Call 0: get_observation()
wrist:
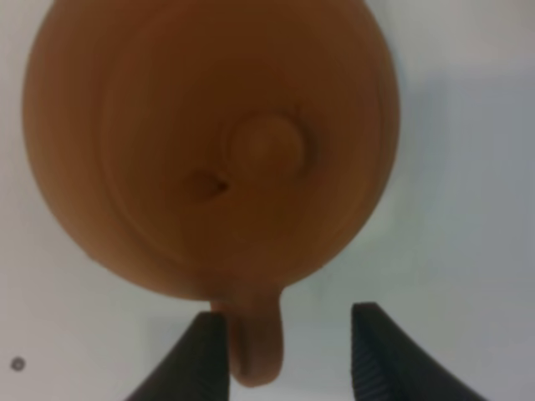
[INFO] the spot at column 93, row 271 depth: 0.164m.
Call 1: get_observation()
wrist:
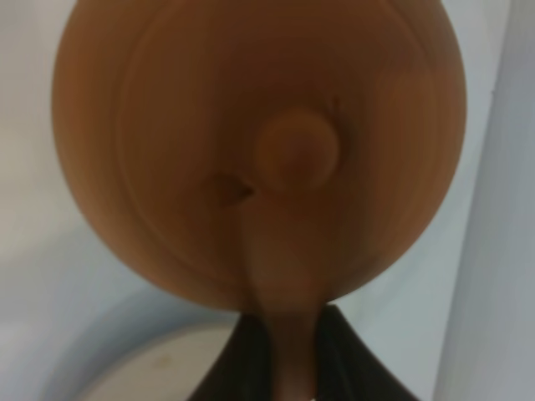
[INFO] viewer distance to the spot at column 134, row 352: 0.183m.
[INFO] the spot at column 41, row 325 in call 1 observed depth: 0.162m.
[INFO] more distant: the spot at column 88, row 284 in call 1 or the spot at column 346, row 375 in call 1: The spot at column 88, row 284 in call 1.
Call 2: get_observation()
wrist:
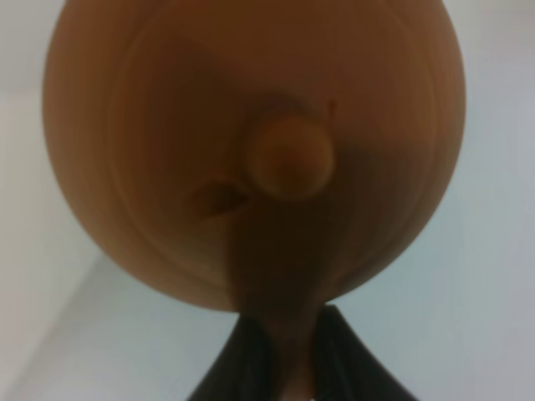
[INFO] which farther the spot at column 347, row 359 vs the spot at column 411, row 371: The spot at column 411, row 371.
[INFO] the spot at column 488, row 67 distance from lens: 0.185m.
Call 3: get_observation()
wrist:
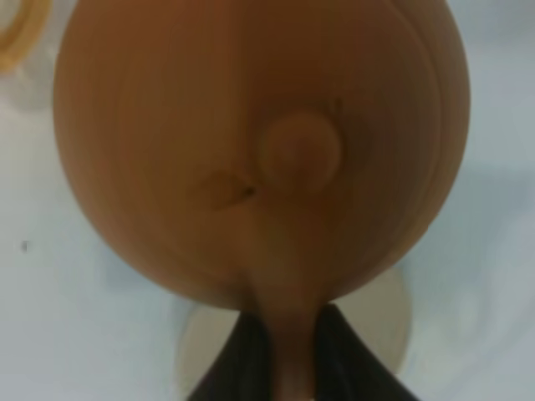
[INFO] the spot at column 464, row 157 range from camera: 0.240m.
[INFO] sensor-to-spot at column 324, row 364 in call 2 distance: 0.094m.
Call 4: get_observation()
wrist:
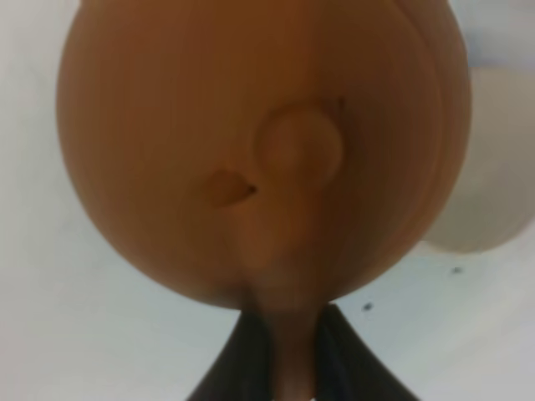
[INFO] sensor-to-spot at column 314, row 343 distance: 0.103m.
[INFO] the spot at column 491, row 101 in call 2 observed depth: 0.189m.
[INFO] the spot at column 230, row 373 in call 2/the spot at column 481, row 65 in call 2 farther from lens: The spot at column 481, row 65 in call 2.
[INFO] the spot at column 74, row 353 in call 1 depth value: 0.171m.
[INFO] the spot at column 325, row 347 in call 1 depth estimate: 0.095m.
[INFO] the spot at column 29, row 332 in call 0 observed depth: 0.163m.
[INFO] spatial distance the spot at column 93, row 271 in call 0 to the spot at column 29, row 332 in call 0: 0.027m.
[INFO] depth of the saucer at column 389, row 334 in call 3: 0.251m.
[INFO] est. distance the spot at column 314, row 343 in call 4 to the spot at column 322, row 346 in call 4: 0.006m.
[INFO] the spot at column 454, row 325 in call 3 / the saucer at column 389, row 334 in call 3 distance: 0.041m.
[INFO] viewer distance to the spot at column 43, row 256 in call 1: 0.156m.
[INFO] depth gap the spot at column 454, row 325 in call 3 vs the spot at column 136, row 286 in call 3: 0.074m.
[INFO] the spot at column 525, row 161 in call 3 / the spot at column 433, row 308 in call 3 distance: 0.087m.
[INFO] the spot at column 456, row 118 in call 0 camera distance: 0.185m.
